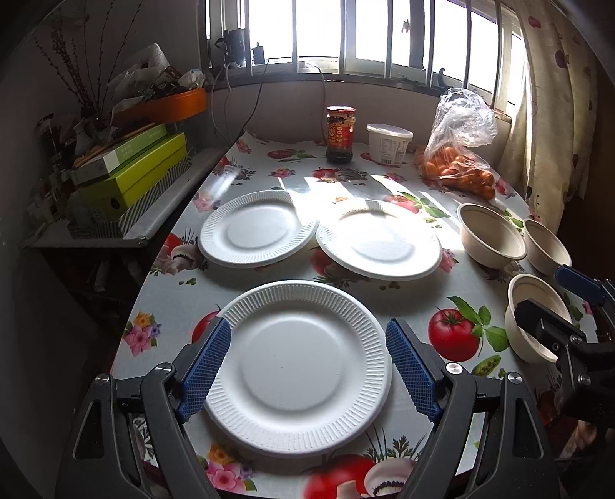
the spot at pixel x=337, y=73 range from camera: 54 cm
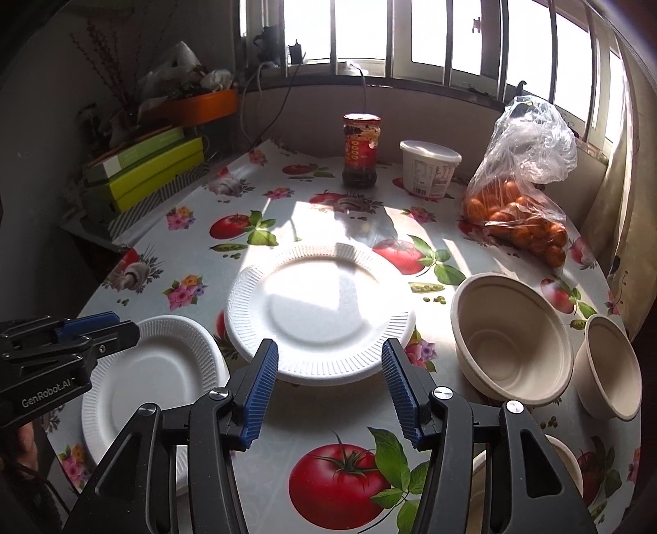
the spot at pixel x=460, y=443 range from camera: 5 cm
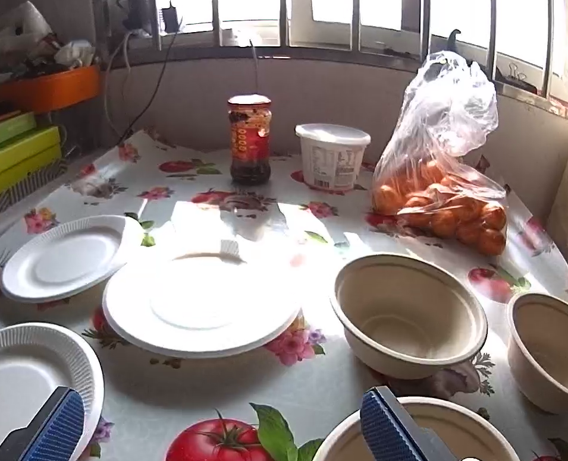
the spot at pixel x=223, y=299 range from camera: 33 cm
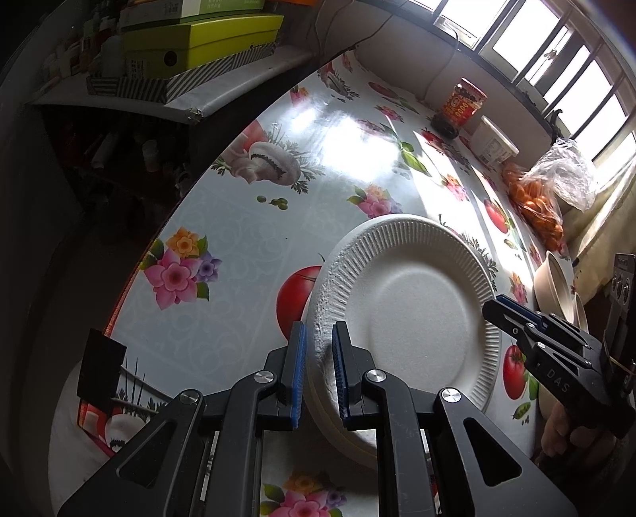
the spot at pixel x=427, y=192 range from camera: 27 cm
